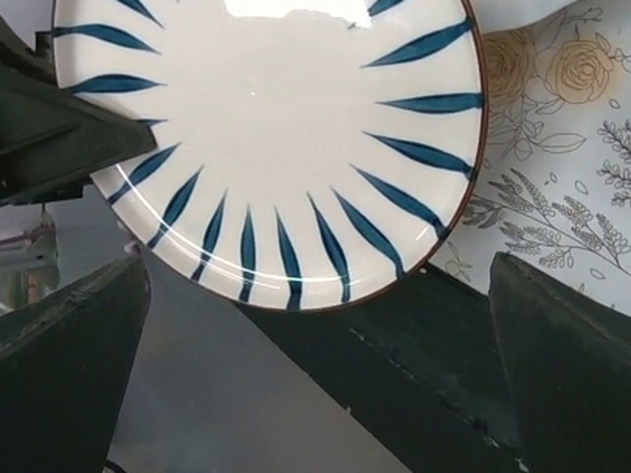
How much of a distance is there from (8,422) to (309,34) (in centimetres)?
18.6

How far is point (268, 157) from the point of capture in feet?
0.879

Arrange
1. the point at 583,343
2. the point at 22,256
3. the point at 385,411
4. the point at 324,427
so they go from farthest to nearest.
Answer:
1. the point at 22,256
2. the point at 324,427
3. the point at 385,411
4. the point at 583,343

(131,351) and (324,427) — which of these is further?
(324,427)

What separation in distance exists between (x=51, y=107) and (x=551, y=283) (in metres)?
0.243

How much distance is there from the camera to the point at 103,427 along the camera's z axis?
12.2 centimetres

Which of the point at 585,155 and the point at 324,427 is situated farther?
the point at 324,427

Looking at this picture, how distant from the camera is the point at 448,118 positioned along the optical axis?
8.66 inches

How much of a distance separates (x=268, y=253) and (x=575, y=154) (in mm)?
142

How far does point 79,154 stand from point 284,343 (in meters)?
0.210

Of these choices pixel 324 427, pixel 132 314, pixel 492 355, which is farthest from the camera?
pixel 324 427

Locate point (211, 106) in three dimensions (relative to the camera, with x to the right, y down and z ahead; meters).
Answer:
(-0.046, -0.058, 0.269)

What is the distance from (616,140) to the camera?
0.781ft

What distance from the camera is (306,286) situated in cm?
28.2

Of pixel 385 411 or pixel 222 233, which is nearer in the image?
pixel 222 233

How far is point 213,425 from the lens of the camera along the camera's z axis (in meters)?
0.549

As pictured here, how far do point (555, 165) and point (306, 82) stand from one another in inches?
4.45

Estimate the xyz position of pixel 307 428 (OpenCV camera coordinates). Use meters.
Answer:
(-0.005, 0.134, 0.436)

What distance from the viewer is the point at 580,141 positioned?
0.249 meters

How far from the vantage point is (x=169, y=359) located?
600mm

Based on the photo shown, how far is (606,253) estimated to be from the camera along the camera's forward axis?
249 mm

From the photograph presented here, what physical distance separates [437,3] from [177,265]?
180 mm

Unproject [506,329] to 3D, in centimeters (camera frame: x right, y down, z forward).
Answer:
(4.2, 2.0, 13.6)
